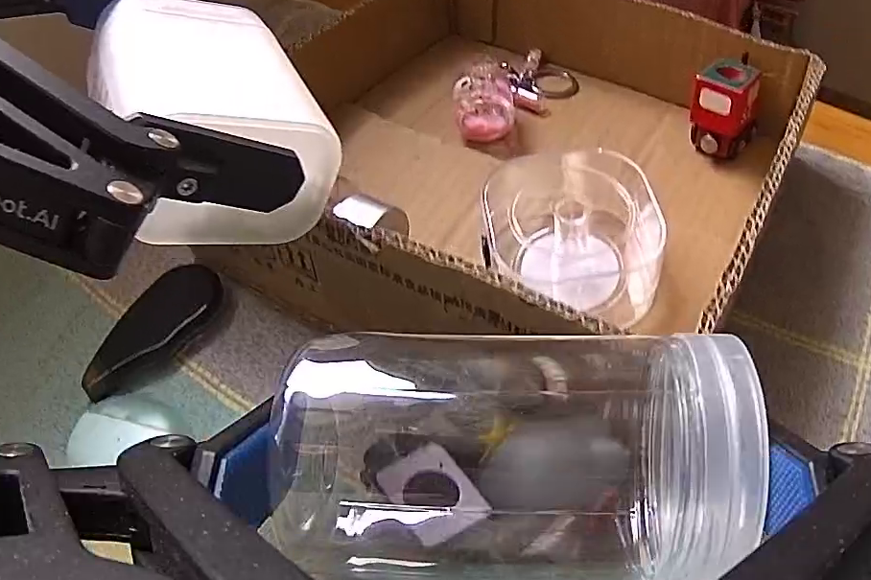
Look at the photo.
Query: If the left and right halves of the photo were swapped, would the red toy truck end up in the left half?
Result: yes
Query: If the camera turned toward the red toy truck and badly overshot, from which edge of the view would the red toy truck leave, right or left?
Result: left
